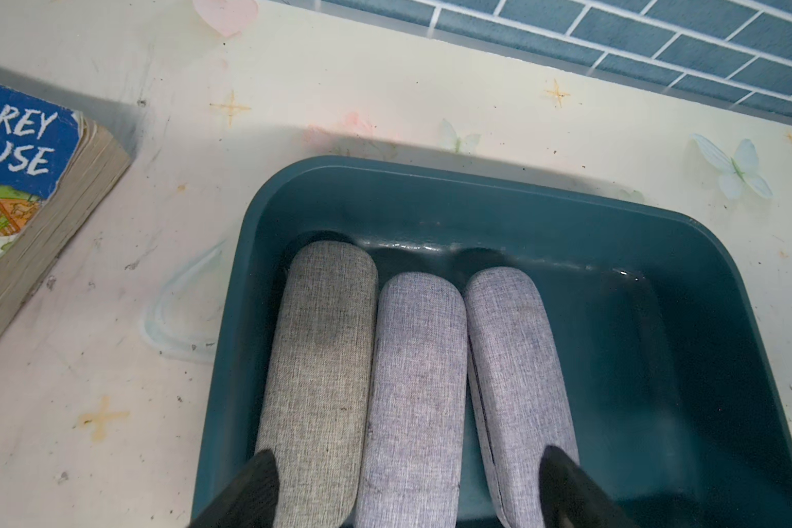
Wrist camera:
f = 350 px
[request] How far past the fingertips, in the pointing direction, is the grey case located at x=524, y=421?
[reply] 0.083 meters
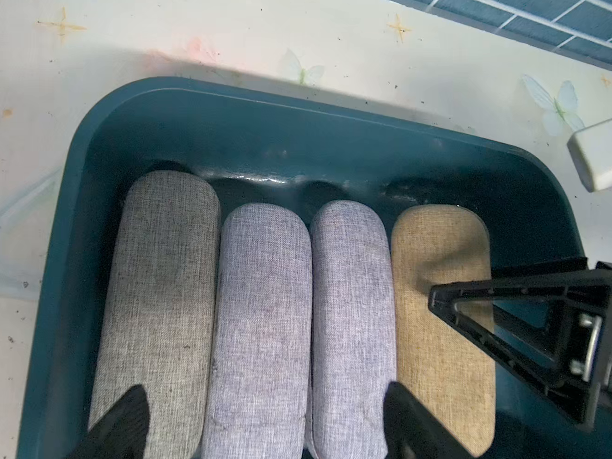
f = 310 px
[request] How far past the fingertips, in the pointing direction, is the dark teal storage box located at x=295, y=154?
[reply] 0.158 meters
